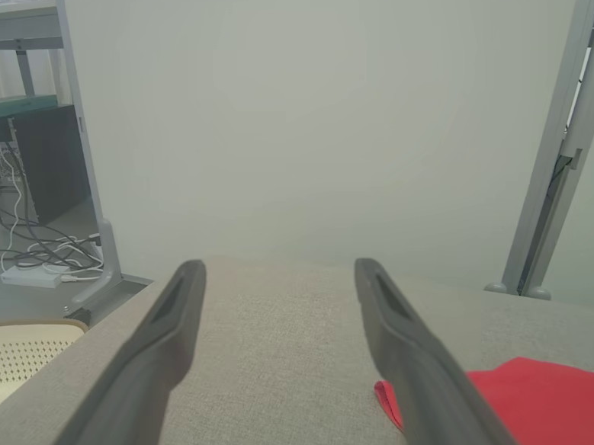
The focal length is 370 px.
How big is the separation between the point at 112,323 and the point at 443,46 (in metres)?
0.633

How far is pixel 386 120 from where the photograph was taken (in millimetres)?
686

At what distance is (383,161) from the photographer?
2.340 feet

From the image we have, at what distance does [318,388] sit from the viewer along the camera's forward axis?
11.51 inches

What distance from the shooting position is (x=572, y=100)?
1.954ft

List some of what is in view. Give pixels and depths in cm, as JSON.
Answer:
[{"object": "garment", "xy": [561, 426], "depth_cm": 21.9}]

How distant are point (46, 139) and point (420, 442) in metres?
1.907

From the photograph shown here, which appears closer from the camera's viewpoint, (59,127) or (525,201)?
(525,201)

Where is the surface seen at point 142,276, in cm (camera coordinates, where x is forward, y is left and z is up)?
(102.5, 42.9, -15.1)

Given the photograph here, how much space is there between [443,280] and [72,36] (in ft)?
3.134

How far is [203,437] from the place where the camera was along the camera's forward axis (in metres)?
0.252

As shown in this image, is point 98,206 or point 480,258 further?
point 98,206

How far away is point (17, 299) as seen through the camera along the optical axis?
107.5cm

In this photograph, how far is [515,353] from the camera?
0.335m

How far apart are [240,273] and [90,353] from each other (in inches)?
7.97

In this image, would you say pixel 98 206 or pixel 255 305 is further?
pixel 98 206

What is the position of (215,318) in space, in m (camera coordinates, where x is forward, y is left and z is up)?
(0.386, 0.085, -0.101)

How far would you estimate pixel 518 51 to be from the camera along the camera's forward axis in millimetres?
593
